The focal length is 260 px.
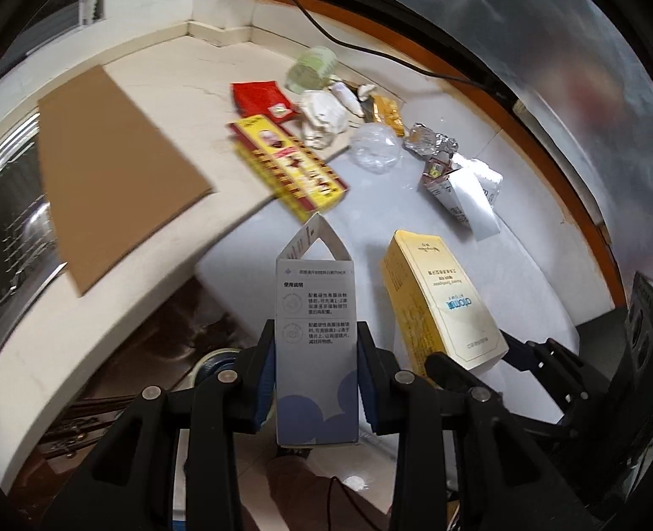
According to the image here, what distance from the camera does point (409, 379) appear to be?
0.077 m

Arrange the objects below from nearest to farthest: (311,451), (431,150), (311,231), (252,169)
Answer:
1. (311,231)
2. (252,169)
3. (431,150)
4. (311,451)

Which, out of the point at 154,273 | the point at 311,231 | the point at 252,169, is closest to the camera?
the point at 311,231

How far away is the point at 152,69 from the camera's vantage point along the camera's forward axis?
32.2 cm

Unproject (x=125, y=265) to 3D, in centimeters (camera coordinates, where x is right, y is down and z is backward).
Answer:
(-19.7, 0.2, -19.9)

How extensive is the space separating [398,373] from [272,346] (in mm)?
51

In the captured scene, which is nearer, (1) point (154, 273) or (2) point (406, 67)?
(1) point (154, 273)

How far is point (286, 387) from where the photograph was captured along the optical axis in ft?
0.317

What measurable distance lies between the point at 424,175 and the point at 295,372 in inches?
13.89

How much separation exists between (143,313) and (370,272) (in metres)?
0.240

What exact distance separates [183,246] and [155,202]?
2.45 inches

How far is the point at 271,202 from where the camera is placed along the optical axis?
275mm

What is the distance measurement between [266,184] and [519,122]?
1.258 ft

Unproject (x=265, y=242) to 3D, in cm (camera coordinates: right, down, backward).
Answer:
(-6.2, -2.4, -25.7)

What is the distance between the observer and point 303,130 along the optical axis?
0.988 feet

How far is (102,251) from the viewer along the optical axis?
0.619 ft

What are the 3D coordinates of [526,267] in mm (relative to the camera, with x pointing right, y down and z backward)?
(378, 7, -383)

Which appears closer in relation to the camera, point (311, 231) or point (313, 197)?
point (311, 231)

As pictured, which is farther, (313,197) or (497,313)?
(497,313)

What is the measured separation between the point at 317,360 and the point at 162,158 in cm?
29.1

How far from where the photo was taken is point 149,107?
28.0cm

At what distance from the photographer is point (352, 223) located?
0.296 metres

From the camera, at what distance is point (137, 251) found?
0.207m
